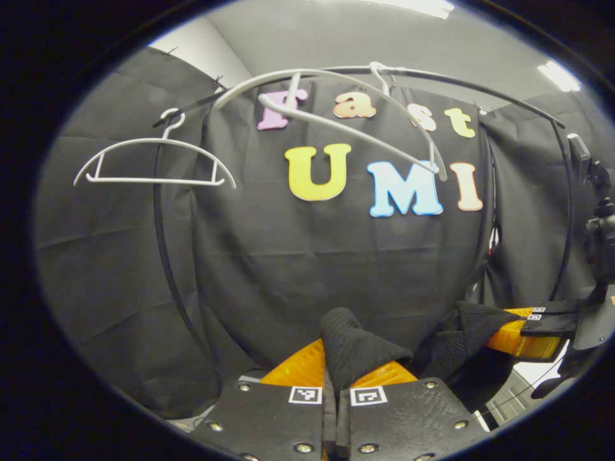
Question: Guess how far point 321,169 is from the lens. (in centimeters) Write numbers in words.
Answer: ninety-seven centimetres

Question: What's the camera's distance to point 254,339? (in centimeters) Write numbers in words.
Answer: eighty-nine centimetres

Question: How far into the scene is point 321,148, counting from the camera? (in centimeters) Write numbers in words.
Answer: ninety-seven centimetres

Question: How far into the scene is point 266,317, counting from the camera? (in centimeters) Write numbers in words.
Answer: eighty-nine centimetres

